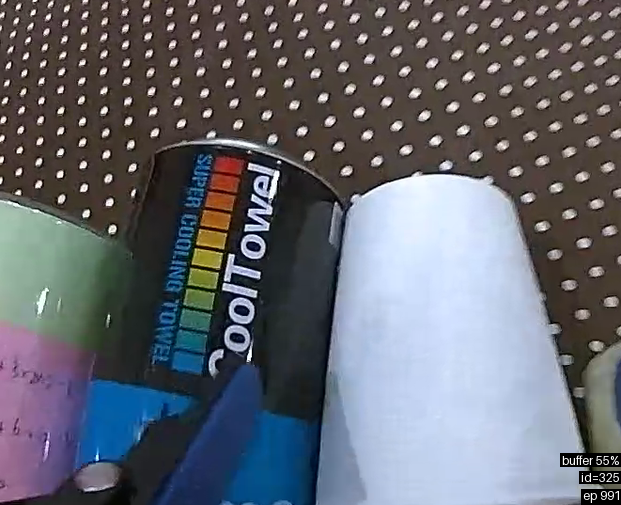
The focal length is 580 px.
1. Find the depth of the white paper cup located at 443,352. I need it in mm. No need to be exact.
127 millimetres
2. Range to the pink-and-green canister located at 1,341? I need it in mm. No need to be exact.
149 millimetres
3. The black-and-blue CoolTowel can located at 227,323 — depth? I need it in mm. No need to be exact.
135 millimetres
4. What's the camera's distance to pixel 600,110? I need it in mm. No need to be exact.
209 millimetres
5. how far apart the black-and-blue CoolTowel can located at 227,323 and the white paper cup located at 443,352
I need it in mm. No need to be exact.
50 millimetres
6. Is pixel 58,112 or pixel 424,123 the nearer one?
pixel 424,123
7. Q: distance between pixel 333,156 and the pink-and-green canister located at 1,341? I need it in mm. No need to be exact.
136 millimetres
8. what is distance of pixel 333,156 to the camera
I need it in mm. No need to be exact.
218 millimetres
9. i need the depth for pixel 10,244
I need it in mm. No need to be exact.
156 millimetres
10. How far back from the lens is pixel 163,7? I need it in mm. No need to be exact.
265 millimetres
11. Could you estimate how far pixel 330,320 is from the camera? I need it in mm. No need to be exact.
151 millimetres
